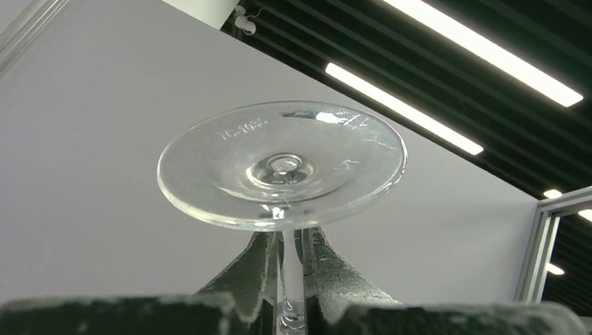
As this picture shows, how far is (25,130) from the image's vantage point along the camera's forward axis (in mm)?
637

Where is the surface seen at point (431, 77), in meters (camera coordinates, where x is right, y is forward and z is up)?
(0.746, 2.109, 0.490)

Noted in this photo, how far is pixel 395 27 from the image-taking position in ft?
6.528

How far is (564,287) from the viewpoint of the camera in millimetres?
3372

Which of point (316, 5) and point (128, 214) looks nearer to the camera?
point (128, 214)

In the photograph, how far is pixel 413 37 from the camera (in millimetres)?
1997

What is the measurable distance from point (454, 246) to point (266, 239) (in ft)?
2.245

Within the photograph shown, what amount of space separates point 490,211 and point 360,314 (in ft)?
2.651

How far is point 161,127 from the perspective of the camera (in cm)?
68.1

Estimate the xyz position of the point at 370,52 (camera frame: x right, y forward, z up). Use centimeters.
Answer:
(43.4, 225.2, 67.1)

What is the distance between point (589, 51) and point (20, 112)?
202.5cm

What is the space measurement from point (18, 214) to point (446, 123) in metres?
2.293

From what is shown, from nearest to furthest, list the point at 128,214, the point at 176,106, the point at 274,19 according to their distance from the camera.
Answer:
the point at 128,214 < the point at 176,106 < the point at 274,19

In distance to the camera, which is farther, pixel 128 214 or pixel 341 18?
pixel 341 18

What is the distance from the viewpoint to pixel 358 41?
224.2cm

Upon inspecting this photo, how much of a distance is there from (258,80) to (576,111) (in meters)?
1.906

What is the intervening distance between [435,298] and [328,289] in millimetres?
680

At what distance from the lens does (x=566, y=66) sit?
1754 millimetres

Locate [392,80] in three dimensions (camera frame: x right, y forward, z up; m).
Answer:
(0.578, 2.303, 0.518)

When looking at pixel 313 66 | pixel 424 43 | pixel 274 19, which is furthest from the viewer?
pixel 313 66

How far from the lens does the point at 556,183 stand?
2392 mm

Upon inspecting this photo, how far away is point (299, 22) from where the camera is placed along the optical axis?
221.0 cm

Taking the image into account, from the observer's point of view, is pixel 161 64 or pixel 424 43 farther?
pixel 424 43
